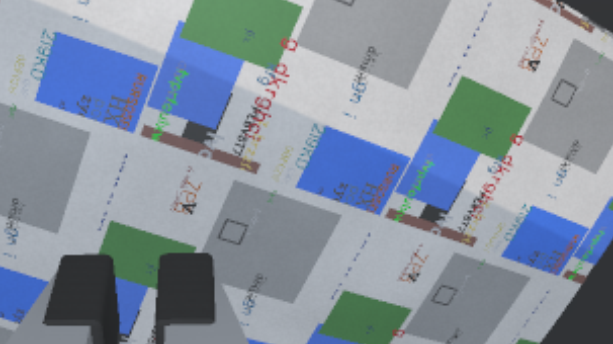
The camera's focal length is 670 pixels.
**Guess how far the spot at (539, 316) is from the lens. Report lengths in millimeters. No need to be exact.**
172 mm

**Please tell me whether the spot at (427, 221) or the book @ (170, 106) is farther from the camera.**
the spot at (427, 221)

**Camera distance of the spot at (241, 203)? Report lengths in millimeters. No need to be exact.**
140 mm

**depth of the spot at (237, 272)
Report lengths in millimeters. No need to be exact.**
148 mm

